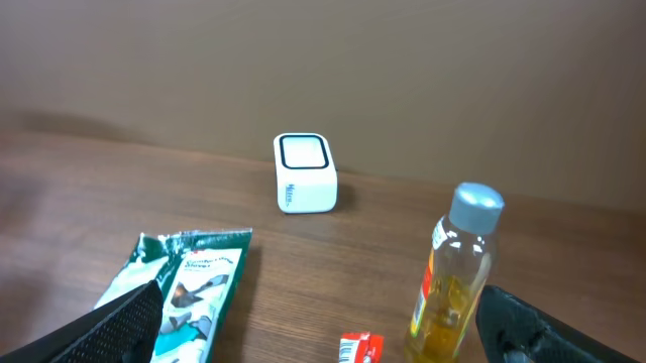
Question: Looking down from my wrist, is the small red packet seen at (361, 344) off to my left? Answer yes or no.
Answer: No

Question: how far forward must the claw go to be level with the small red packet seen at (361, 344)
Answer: 10.4 centimetres

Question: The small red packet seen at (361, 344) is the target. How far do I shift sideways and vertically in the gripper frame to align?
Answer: 3.2 centimetres right, 14.7 centimetres down

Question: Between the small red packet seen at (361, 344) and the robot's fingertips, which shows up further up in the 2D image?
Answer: The robot's fingertips

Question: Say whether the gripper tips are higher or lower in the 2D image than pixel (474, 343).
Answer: Higher

